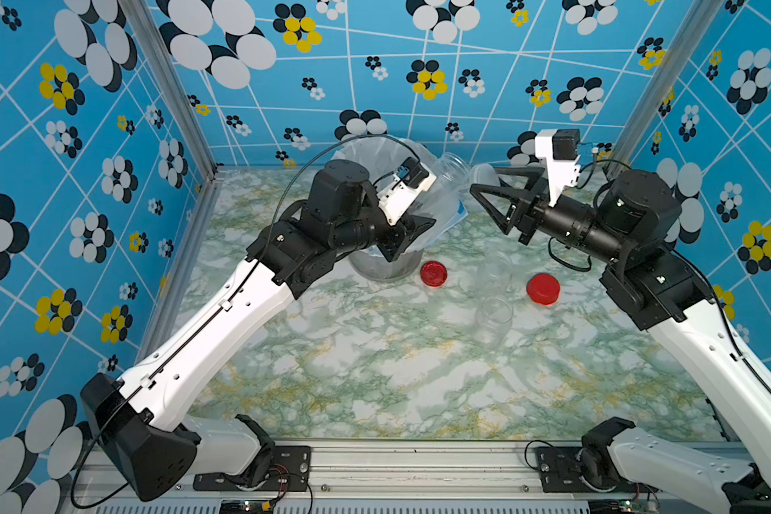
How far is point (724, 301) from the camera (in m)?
0.86
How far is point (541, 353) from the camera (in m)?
0.89
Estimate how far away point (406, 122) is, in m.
1.15
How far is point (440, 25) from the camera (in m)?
0.94
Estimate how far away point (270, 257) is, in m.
0.48
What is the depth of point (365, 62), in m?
1.01
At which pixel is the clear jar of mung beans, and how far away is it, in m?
(497, 282), 1.009 m
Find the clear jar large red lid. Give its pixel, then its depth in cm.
(491, 329), 92.8 cm
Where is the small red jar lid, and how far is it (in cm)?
(433, 274), 101.1 cm
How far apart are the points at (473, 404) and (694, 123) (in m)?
0.79
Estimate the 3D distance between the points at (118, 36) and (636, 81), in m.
1.18
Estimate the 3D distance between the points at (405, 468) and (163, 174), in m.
0.85
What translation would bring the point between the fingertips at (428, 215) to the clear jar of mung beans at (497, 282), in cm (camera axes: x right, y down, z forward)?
20.2, 16.9, 33.3
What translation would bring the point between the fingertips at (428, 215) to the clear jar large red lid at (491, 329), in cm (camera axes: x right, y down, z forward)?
16.5, 25.8, 25.2
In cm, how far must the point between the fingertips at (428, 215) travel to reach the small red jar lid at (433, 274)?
37.0
